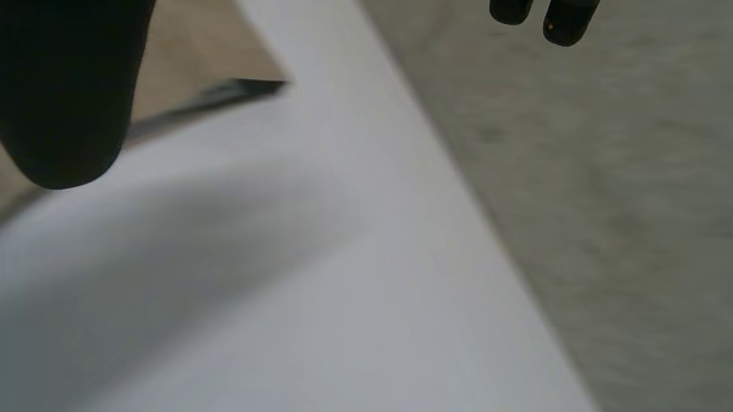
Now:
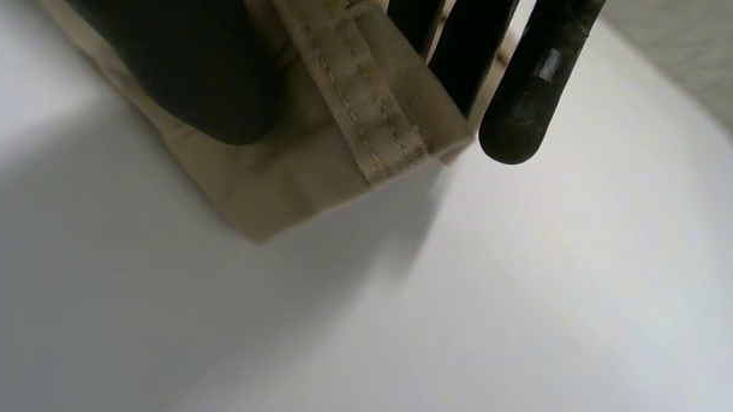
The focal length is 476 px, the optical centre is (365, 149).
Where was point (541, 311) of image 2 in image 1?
out of view
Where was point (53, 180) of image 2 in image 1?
out of view
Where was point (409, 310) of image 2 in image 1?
out of view
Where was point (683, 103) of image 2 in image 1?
[576, 391]
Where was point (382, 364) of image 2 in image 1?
out of view
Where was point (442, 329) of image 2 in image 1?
out of view
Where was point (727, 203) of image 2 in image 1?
out of view
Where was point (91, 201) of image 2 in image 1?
out of view
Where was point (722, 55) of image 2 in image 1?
[620, 361]
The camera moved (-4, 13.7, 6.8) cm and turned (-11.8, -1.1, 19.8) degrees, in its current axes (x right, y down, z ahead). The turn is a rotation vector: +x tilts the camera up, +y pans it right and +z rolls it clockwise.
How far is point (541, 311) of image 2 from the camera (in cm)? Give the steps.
Match in image 1: out of view, so can't triangulate
Depth by eye ≈ 33.3 cm
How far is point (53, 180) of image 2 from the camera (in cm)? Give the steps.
Match in image 1: out of view, so can't triangulate
Depth by eye ≈ 23.7 cm
